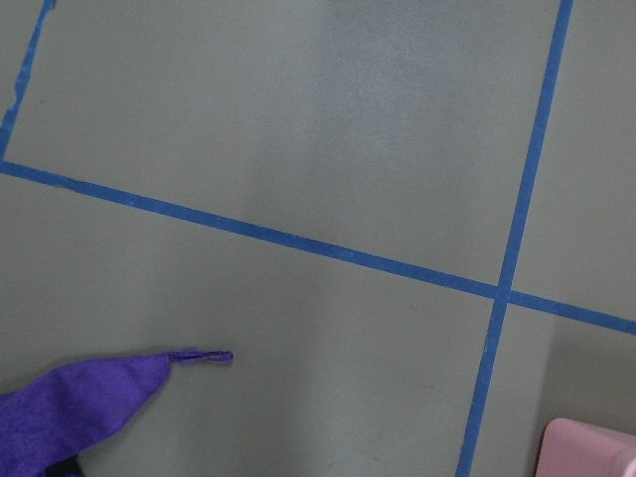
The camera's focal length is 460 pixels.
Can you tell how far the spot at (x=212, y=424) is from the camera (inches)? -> 13.1 inches
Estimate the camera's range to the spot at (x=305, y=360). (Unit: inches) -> 13.3 inches
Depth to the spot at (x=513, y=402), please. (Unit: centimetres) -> 33.4 centimetres
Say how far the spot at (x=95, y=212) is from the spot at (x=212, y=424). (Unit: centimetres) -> 18.1 centimetres
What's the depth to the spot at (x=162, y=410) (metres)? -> 0.335 metres
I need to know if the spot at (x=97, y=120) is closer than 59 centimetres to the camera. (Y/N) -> Y
